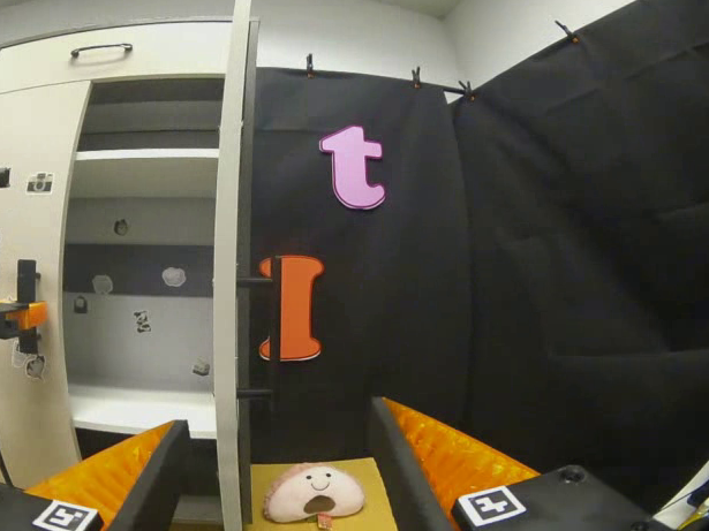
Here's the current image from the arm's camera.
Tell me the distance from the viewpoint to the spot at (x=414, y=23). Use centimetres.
That's 109.7 cm.
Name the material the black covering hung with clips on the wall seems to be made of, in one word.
Fabric
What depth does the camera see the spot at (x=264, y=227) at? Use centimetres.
The depth is 67.2 cm.
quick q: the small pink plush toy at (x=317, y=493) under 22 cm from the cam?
no
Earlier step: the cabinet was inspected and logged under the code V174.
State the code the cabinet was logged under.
V174
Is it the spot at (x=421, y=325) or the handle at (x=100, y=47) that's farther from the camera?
The spot at (x=421, y=325) is further away.
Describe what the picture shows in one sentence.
A gripper with orange and black fingers faces an open white cabinet with shelves, a black backdrop with a pink and an orange letter on it, and a pink smiling plush on a yellow surface.
